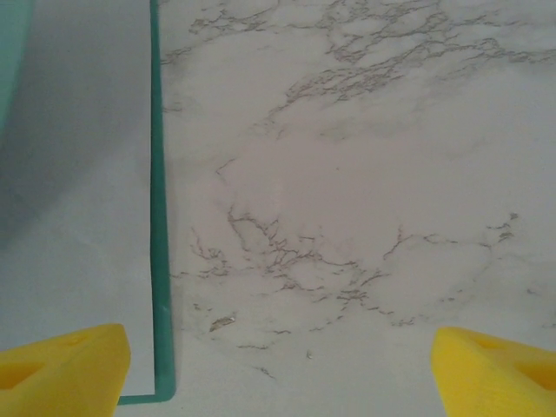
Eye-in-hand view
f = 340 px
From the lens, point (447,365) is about 8.5 cm away.
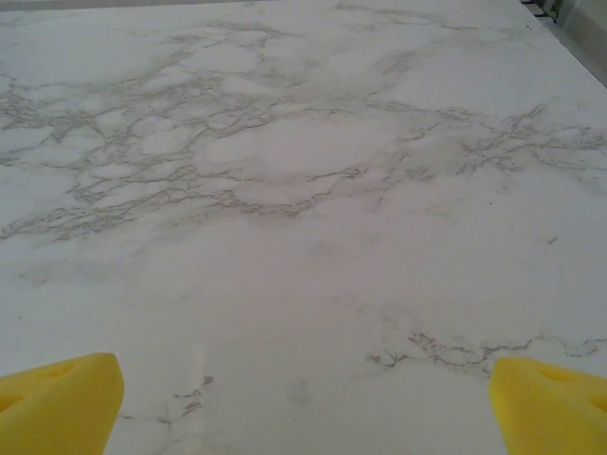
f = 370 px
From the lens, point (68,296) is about 16.5 cm away.
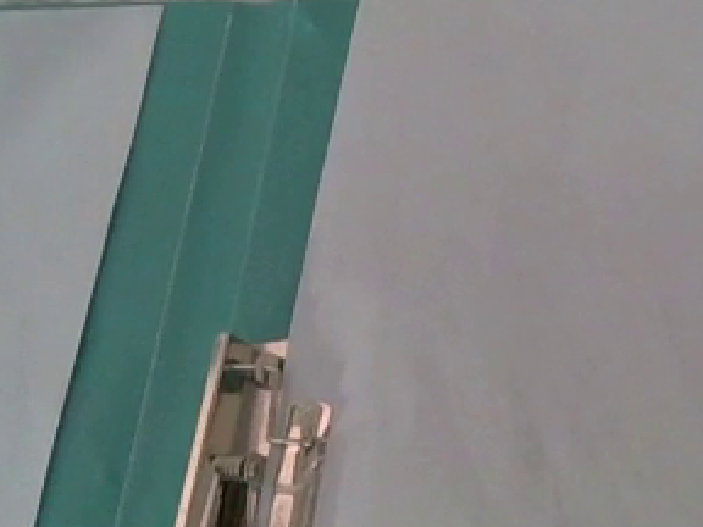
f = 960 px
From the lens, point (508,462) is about 21.1 cm away.
